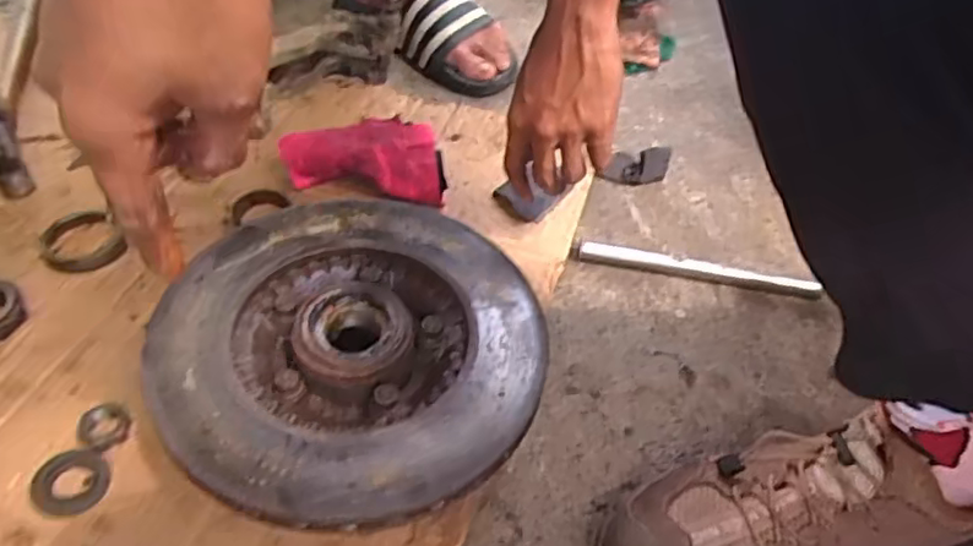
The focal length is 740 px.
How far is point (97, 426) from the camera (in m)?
0.49
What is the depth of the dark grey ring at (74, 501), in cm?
47.5
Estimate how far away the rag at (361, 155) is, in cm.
67.7
